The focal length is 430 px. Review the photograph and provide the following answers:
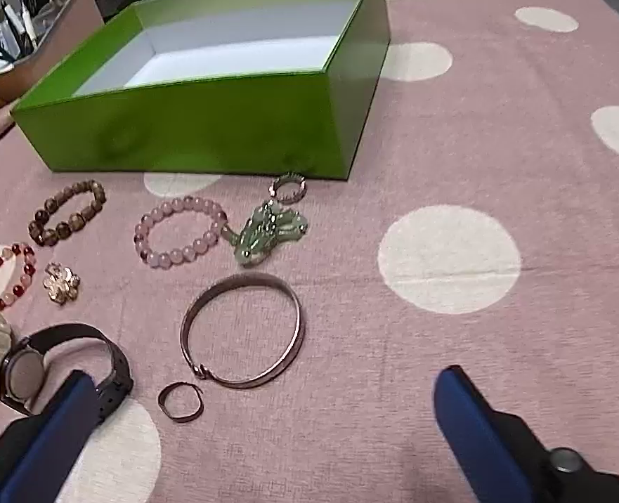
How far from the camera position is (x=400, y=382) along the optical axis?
0.174m

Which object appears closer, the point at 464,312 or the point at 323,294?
the point at 464,312

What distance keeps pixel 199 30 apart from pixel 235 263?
0.305 metres

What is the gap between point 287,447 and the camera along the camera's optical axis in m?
0.165

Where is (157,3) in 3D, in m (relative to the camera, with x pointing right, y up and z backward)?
(-0.157, 0.266, -0.386)

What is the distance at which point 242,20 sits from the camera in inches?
15.21

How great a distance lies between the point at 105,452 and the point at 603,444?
8.76 inches

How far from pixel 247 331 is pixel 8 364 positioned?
0.126 m

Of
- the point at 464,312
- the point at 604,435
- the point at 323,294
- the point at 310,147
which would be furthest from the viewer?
the point at 310,147

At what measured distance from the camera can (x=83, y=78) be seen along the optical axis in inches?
13.87

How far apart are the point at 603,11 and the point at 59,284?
604 mm

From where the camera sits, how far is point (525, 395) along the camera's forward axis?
158 millimetres

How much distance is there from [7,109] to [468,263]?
550 mm

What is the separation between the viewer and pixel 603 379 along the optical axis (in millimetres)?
152

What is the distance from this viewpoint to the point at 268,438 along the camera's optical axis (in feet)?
0.553

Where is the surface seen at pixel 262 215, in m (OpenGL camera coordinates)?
(-0.026, 0.020, -0.239)

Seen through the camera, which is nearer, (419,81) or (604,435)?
(604,435)

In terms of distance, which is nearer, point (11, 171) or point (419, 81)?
point (419, 81)

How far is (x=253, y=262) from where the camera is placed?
0.750 feet

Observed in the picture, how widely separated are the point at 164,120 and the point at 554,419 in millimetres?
265

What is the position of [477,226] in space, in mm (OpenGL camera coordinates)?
(89, 13, -216)

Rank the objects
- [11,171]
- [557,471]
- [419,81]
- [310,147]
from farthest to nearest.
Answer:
[11,171], [419,81], [310,147], [557,471]

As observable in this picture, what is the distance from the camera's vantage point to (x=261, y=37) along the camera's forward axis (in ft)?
1.310
